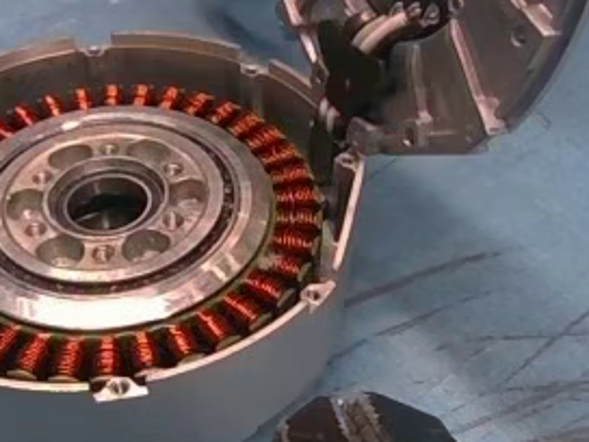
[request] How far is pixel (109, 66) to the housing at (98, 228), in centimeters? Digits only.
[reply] 4.3
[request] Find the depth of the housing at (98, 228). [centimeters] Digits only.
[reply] 16.9
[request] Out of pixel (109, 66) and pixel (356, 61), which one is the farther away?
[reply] pixel (109, 66)
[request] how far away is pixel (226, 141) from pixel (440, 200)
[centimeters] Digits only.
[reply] 5.5
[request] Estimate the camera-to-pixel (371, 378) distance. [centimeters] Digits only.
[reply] 16.6
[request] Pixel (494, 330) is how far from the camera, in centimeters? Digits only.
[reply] 17.5
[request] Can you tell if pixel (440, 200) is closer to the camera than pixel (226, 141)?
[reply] no
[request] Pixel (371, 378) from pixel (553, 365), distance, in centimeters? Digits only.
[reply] 3.6
